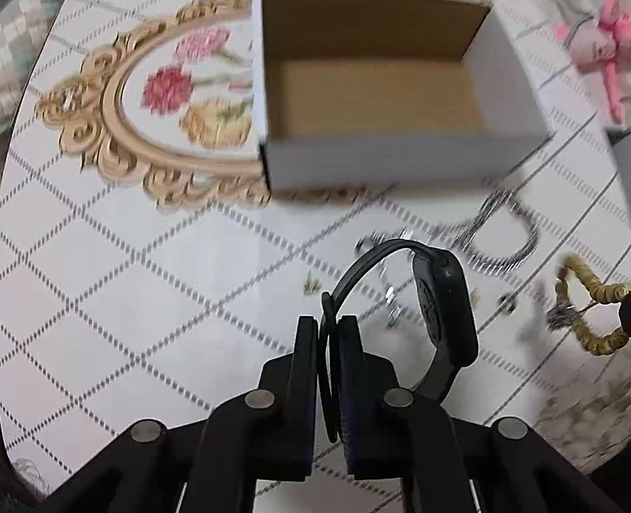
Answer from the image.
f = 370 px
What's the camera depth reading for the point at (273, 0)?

20 cm

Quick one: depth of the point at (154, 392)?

22 cm

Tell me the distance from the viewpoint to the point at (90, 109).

25 cm

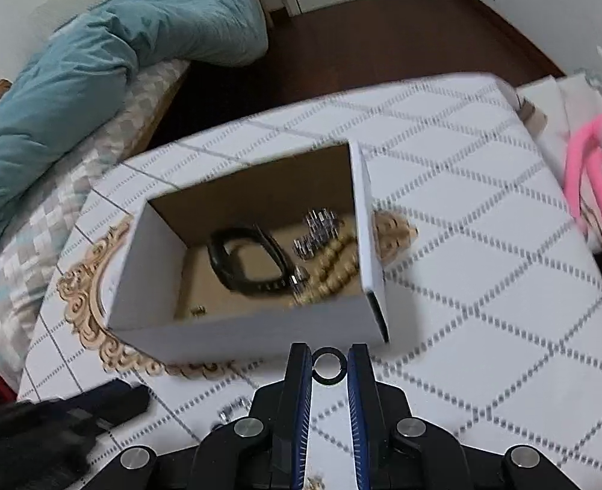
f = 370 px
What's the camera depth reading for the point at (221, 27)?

91 cm

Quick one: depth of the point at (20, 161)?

45 cm

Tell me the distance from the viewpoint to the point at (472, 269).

24 cm

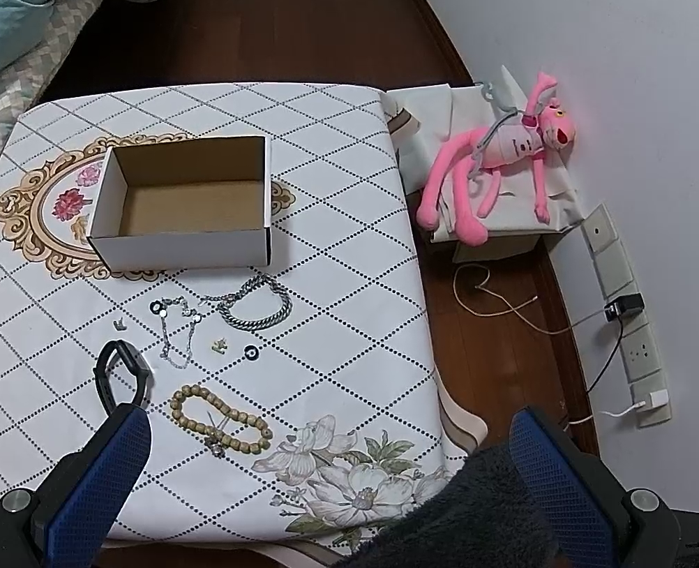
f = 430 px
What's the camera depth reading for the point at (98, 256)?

38 cm

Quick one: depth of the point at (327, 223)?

48 cm

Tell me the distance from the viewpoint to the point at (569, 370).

88 cm

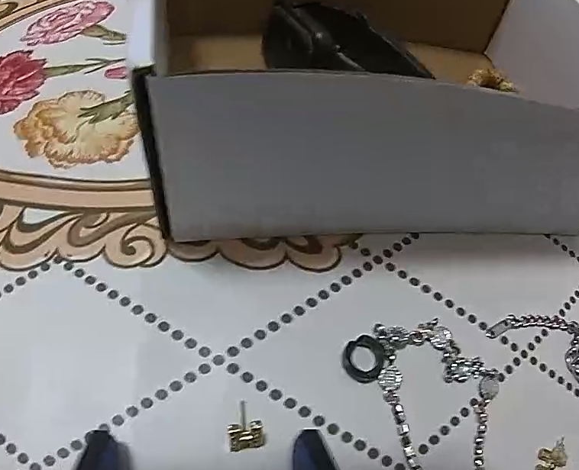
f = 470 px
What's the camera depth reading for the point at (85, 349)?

13 cm

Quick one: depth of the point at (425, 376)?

14 cm

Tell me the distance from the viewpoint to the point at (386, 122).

11 cm

